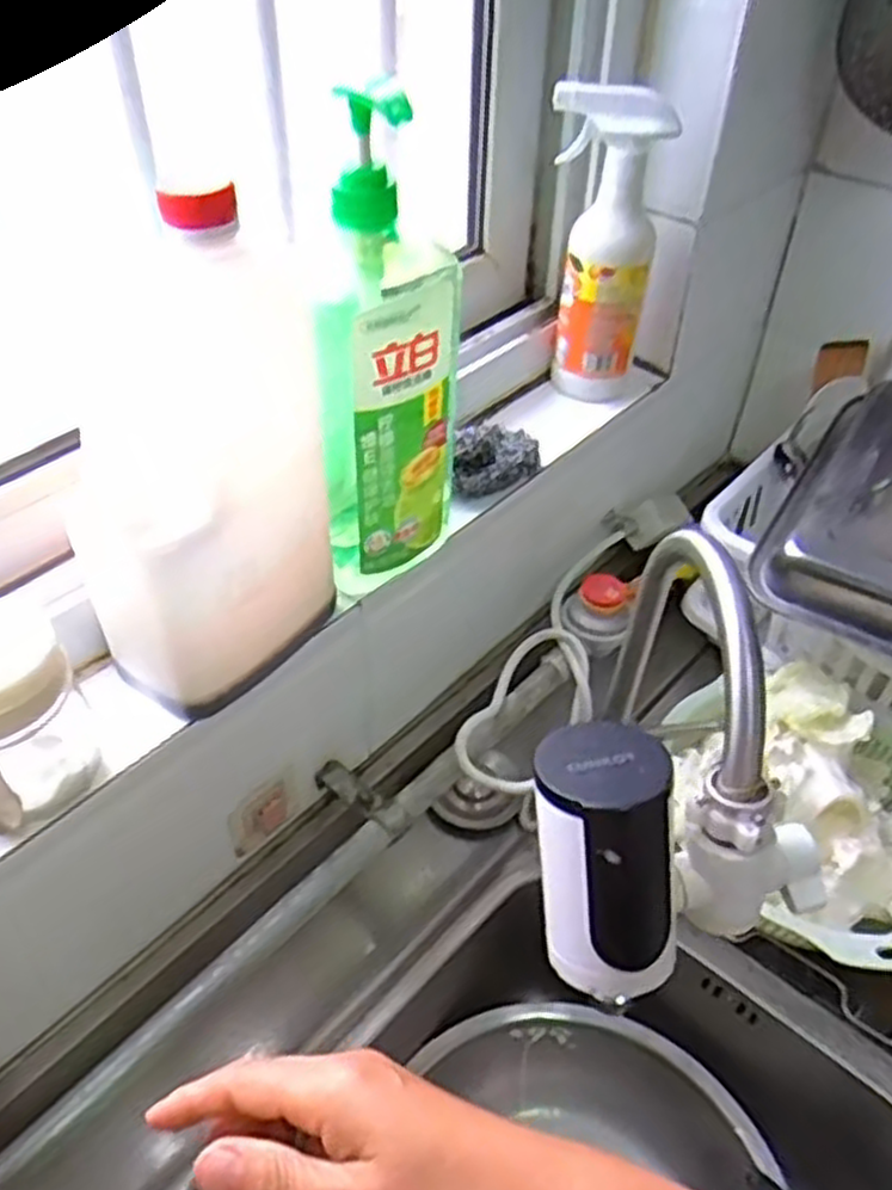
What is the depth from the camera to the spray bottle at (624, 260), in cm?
75.6
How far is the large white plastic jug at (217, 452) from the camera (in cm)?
49.7
